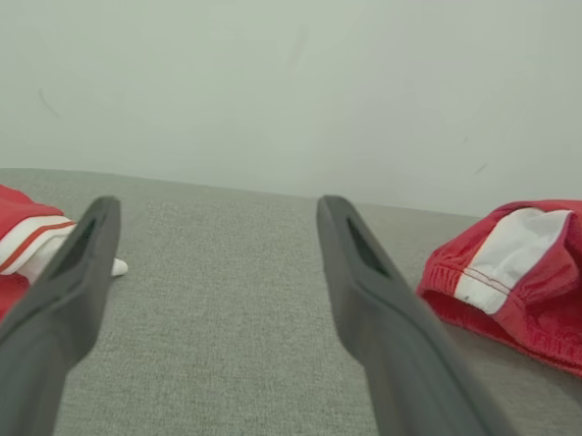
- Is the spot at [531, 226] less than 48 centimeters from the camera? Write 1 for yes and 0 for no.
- 1
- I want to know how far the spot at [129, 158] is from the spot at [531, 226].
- roughly 46.2 centimeters
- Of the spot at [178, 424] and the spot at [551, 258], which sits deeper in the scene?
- My answer is the spot at [551, 258].
